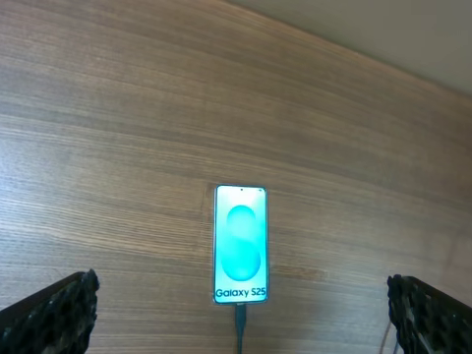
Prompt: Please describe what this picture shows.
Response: A smartphone with a lit turquoise screen reading "Galaxy S25" lies on a brown wood-grain surface with a dark cable at its lower end, while two black gripper fingers are visible at the lower corners.

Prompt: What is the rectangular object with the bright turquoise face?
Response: A smartphone

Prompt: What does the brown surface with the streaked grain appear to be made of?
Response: Wood or a wood-look laminate

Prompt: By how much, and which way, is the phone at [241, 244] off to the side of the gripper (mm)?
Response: 9mm left

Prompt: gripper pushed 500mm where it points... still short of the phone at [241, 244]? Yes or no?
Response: no

